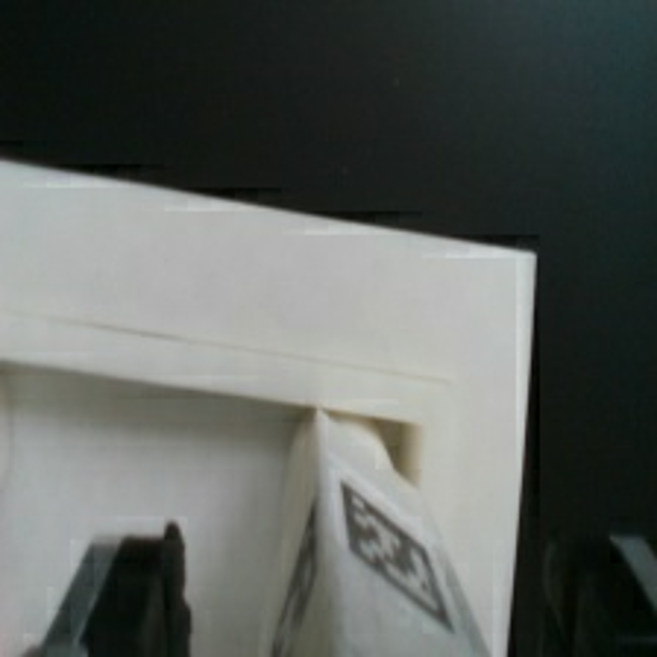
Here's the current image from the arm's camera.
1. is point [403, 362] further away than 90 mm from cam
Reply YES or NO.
YES
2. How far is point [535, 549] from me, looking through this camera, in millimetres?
approx. 152 mm
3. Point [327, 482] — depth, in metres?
approx. 0.090 m
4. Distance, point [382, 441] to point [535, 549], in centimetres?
approx. 6.5 cm
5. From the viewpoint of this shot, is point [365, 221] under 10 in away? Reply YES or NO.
YES
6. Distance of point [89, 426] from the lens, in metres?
approx. 0.138 m
